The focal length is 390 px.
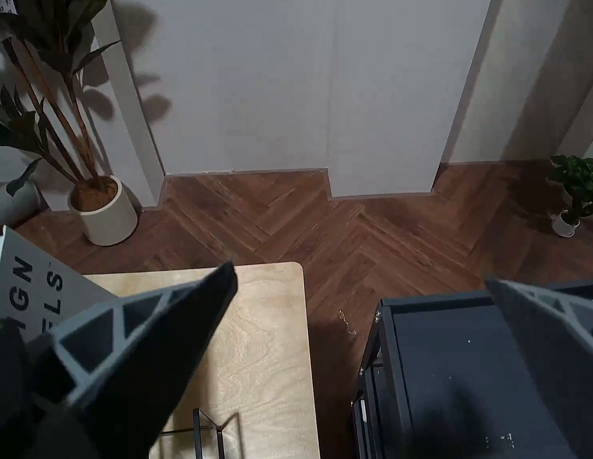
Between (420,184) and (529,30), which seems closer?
(529,30)

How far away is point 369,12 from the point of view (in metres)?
1.14

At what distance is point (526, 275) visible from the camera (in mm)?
1528

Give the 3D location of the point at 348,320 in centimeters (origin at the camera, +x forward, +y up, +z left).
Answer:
(146.3, -34.2, -18.3)

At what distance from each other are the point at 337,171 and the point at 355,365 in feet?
2.63

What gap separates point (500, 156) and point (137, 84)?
1.79 m

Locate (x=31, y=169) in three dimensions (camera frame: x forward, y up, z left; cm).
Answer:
(120.0, 16.9, 82.3)

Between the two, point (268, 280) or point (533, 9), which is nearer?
point (268, 280)

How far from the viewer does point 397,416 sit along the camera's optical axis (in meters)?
0.47

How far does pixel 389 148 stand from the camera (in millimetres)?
1611

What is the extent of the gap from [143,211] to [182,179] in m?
0.24

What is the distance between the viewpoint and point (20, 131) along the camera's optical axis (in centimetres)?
115.4

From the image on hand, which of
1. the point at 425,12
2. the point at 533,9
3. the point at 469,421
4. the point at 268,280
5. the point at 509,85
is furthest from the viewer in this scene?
the point at 509,85

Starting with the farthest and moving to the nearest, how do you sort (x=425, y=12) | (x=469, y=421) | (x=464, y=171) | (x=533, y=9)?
(x=464, y=171), (x=533, y=9), (x=425, y=12), (x=469, y=421)

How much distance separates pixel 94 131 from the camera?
1486mm

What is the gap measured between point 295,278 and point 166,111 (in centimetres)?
123.7

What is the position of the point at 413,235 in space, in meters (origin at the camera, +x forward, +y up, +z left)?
(1.675, -0.042, -0.504)

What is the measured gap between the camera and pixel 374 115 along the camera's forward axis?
146.5 cm

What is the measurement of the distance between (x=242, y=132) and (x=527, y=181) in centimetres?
148.2

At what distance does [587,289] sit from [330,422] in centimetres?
94.3

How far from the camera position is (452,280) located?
5.042 ft

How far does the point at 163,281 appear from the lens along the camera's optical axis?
0.72 meters

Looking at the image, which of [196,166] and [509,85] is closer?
[509,85]
